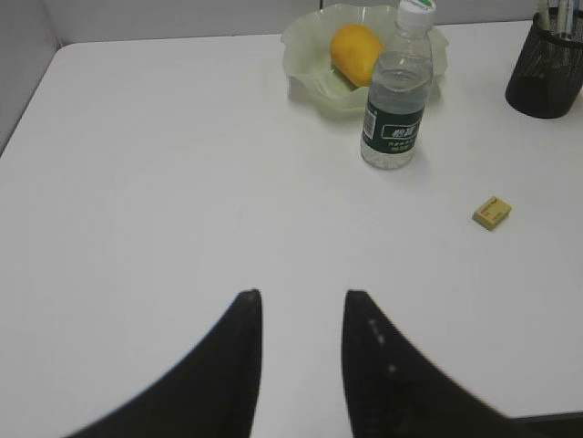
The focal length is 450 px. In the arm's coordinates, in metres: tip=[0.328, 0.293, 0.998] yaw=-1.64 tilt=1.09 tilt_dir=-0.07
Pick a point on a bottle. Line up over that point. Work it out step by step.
Bottle: at (395, 100)
Spot straight below the gripper: below the picture
Offset right in the picture ≈ 0.095 m
Offset up in the picture ≈ 0.303 m
Picture right, in the arm's axes = (cos(yaw), sin(yaw)) = (cos(-1.64), sin(-1.64)) = (-0.069, -0.998)
Picture up, in the arm's axes = (-sin(yaw), cos(yaw)) = (0.998, -0.069)
Move = offset right · picture right + offset up · picture up = 0.095 · (-0.069, -0.998) + 0.303 · (0.998, -0.069) = (0.296, -0.116) m
Goal = tip + move = (0.328, 0.293) + (0.296, -0.116) = (0.624, 0.177) m
Length of the move = √(0.296² + (-0.116)²) = 0.318 m
Lined up before moving (within 0.02 m)? 0.318 ≥ 0.02, so no
